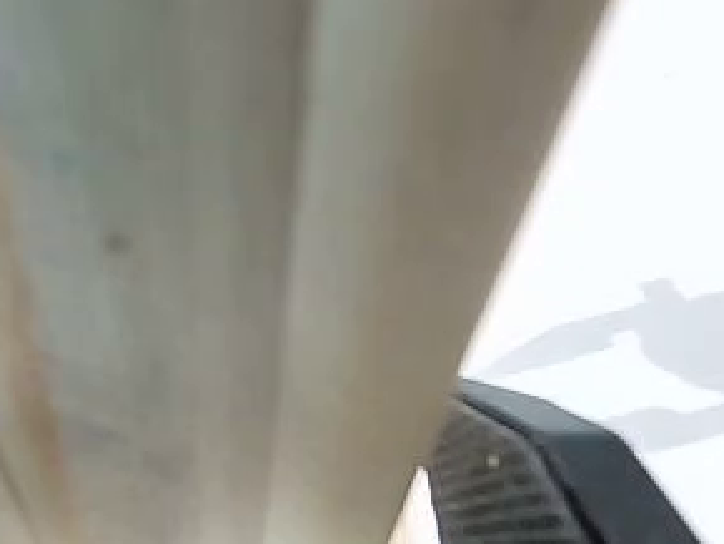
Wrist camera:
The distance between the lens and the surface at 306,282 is 0.05 meters.
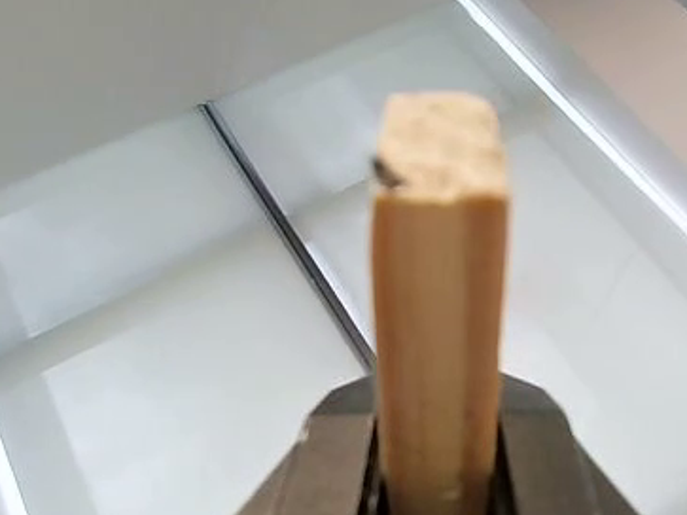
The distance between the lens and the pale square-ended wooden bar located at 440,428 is 0.06 meters.
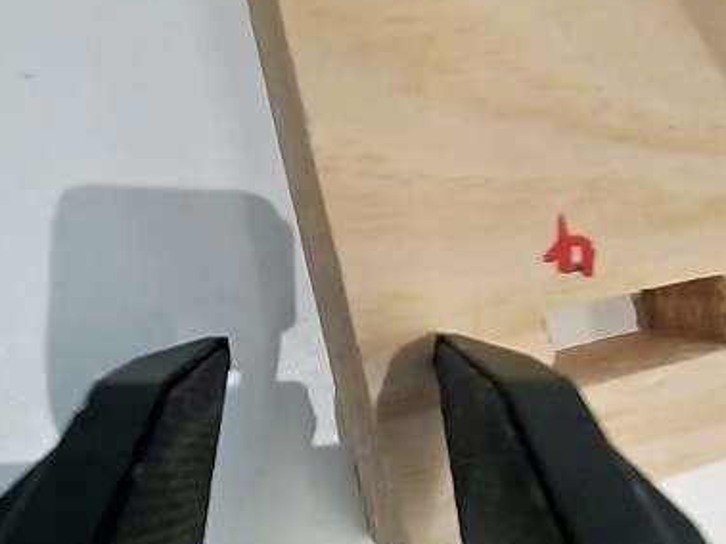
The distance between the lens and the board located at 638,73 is 0.12 meters.
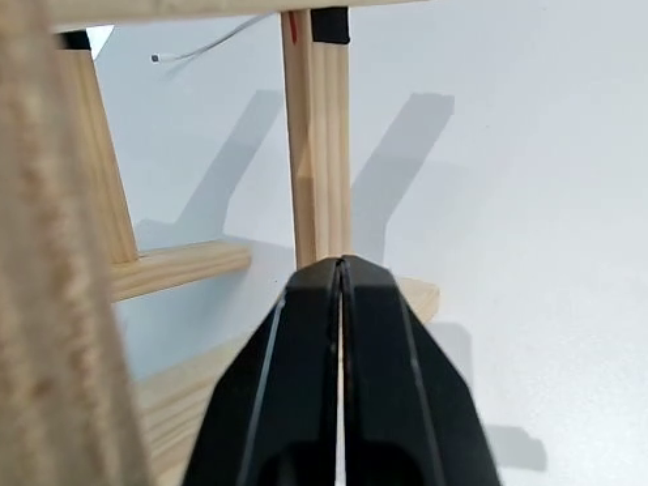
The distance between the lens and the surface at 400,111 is 0.33 meters.
